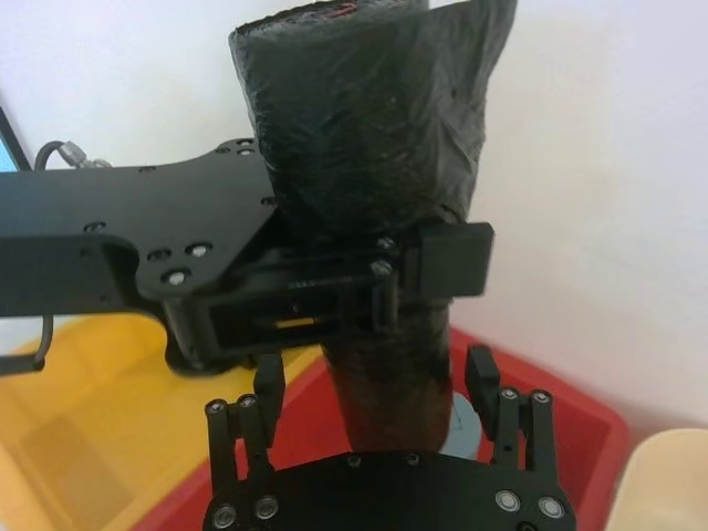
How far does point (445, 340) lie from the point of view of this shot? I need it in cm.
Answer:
about 13.1cm
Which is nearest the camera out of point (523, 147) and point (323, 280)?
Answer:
point (323, 280)
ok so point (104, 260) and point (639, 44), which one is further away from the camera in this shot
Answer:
point (639, 44)
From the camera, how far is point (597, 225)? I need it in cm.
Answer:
about 22.4cm
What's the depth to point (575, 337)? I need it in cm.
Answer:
about 26.5cm
